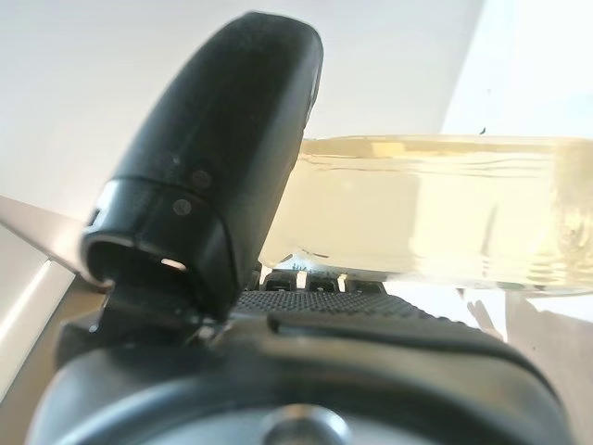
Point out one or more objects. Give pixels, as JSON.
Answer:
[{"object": "bottle", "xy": [436, 212]}]

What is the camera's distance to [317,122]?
11.56 inches
